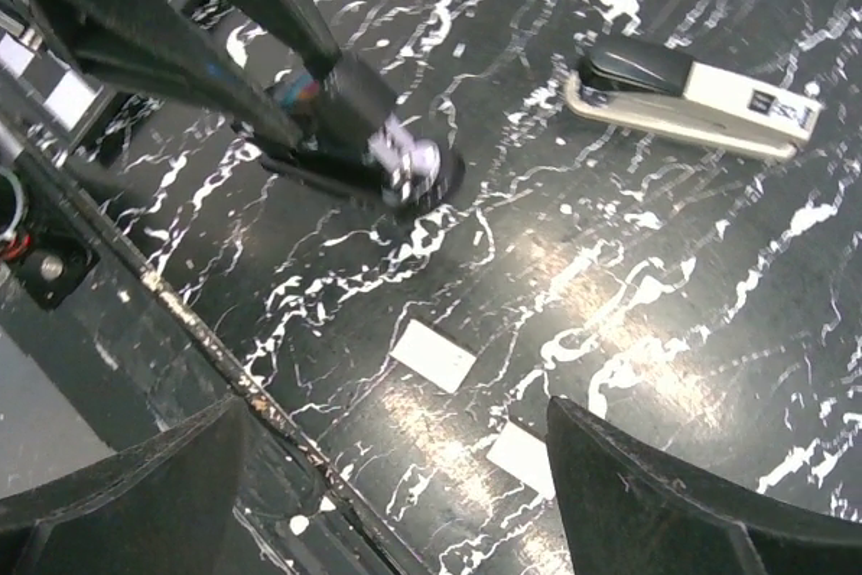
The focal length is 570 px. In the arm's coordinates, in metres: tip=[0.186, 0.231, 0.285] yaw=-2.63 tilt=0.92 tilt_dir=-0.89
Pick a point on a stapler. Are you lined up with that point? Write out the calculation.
Stapler: at (689, 91)
Where the gripper would land if lowered vertically: (477, 377)
Offset right in the image ≈ 0.132 m
Offset up in the image ≈ 0.175 m
Image right, in the arm's axes = (cos(yaw), sin(yaw)) = (cos(-2.63), sin(-2.63)) = (-0.872, -0.490)
Image up, in the arm's axes = (-sin(yaw), cos(yaw)) = (0.490, -0.872)
Move = offset right * image right + offset up * image up = 0.132 * (-0.872, -0.490) + 0.175 * (0.490, -0.872) = (-0.029, -0.217) m
New position = tip + move = (0.186, 0.231) + (-0.029, -0.217) = (0.157, 0.014) m
Length of the move = sqrt((-0.029)^2 + (-0.217)^2) = 0.219 m
Lined up (within 0.02 m)? 0.219 >= 0.02, so no
